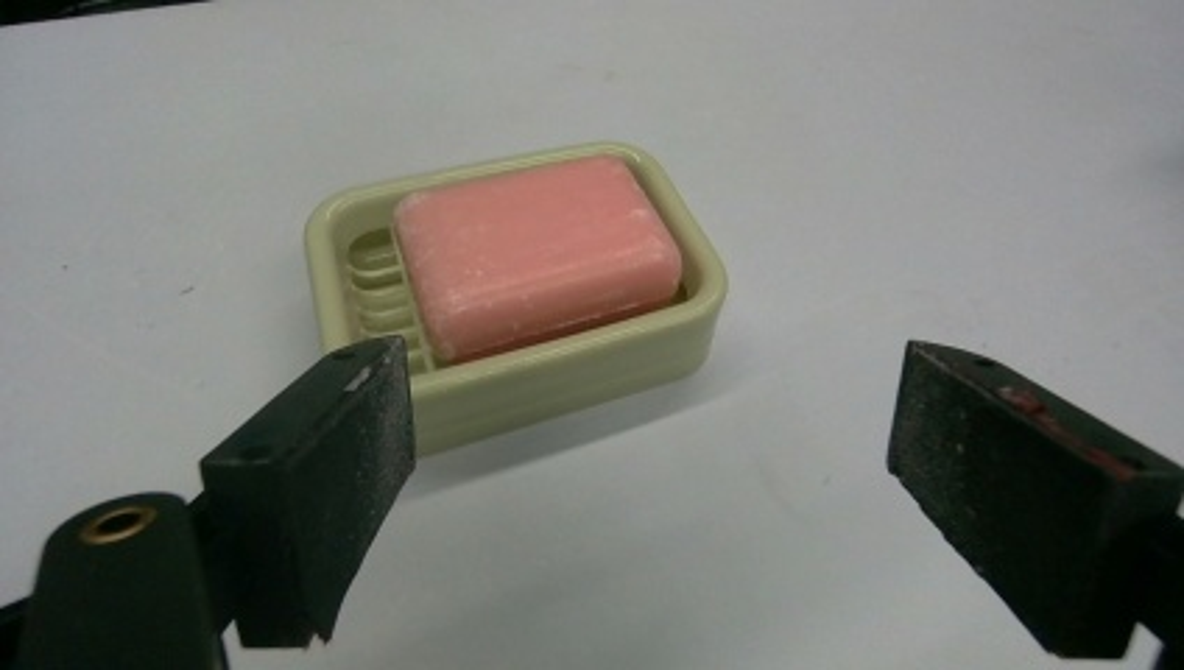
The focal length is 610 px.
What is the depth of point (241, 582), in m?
0.07
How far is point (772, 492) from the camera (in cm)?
18.5
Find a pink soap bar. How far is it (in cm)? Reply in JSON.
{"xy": [540, 249], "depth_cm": 17.2}
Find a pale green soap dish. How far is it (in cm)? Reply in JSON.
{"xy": [481, 397], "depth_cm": 17.1}
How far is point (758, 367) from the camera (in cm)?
21.0
